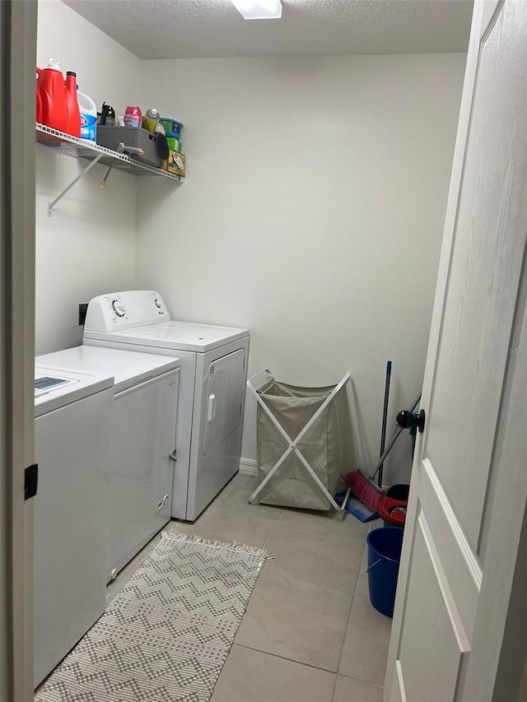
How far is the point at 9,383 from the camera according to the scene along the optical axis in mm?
806

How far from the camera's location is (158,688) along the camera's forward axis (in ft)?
5.35

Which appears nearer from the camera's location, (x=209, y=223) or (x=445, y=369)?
(x=445, y=369)

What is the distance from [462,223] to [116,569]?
6.16ft

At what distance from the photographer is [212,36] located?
262cm

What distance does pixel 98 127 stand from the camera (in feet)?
8.52

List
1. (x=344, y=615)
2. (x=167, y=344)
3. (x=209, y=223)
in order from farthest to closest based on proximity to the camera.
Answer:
(x=209, y=223), (x=167, y=344), (x=344, y=615)

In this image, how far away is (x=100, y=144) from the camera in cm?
260

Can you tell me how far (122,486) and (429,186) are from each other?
7.06ft

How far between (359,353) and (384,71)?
1523 mm

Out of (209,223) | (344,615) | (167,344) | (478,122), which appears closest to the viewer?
(478,122)

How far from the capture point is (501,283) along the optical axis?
815mm

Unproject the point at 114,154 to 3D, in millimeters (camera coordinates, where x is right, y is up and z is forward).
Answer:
(-707, 931, 2424)

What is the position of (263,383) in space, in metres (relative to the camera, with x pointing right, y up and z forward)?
(0.00, -0.20, 3.08)

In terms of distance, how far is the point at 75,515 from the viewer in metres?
1.69

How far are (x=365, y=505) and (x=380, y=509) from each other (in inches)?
18.0

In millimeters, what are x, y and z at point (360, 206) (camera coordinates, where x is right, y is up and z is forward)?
(540, 804, 2857)

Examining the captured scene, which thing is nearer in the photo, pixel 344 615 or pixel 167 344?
pixel 344 615

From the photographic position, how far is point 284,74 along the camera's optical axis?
2842 millimetres

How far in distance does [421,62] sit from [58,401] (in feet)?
8.05

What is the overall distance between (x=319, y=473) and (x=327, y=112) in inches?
78.0

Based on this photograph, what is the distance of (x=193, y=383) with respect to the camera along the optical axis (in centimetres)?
249

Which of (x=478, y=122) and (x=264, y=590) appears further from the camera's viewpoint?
(x=264, y=590)
